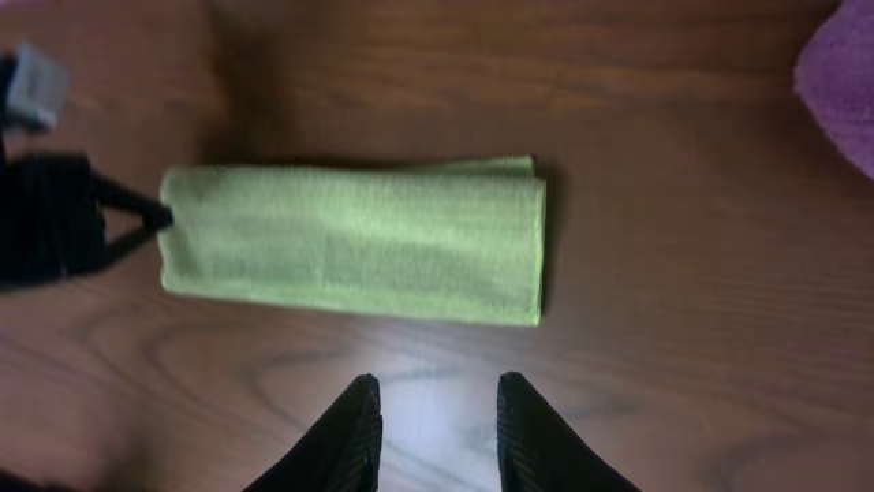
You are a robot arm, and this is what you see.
In the left-right direction, the cloth located at x=407, y=243 is displaced from the claw by 1.9 cm to the left.
The fingertips would come level with the cloth located at x=407, y=243 after a forward move of 21.0 cm.
